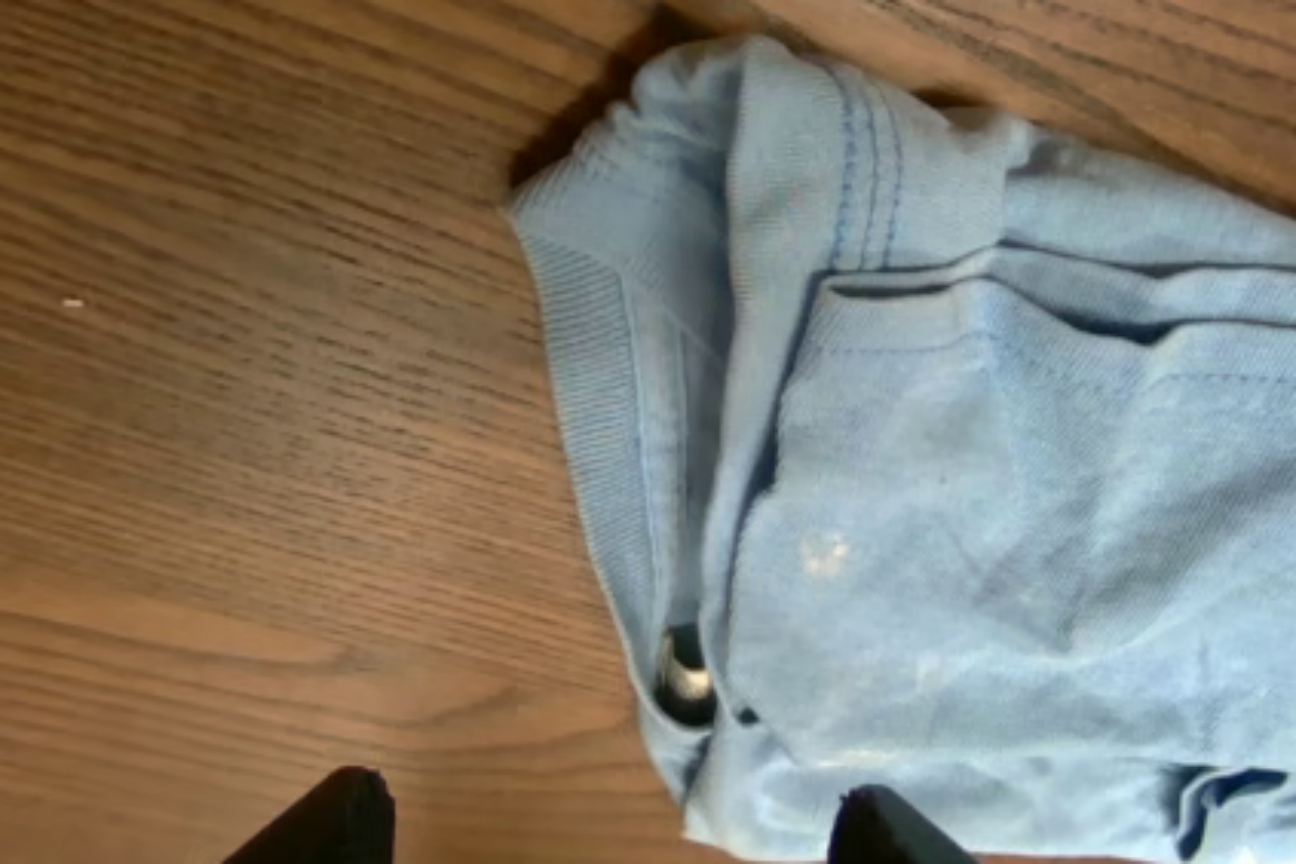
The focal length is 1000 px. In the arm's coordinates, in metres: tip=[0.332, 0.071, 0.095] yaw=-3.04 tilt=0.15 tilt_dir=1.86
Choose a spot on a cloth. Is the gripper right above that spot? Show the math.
Cloth: at (1089, 476)
Going straight down, the gripper lands at: (600, 328)
Error right in the picture ≈ 0.087 m
Error up in the picture ≈ -0.020 m
Picture right, in the arm's axes = (cos(yaw), sin(yaw)) = (cos(-3.04), sin(-3.04)) = (-0.995, -0.101)
Picture up, in the arm's axes = (-sin(yaw), cos(yaw)) = (0.101, -0.995)
Move = error right * picture right + error up * picture up = 0.087 * (-0.995, -0.101) + (-0.020) * (0.101, -0.995) = (-0.089, 0.011) m
New position = tip + move = (0.332, 0.071) + (-0.089, 0.011) = (0.243, 0.082) m
Length of the move = sqrt((-0.089)^2 + 0.011^2) = 0.090 m
Lined up (within 0.02 m)? 0.090 >= 0.02, so no
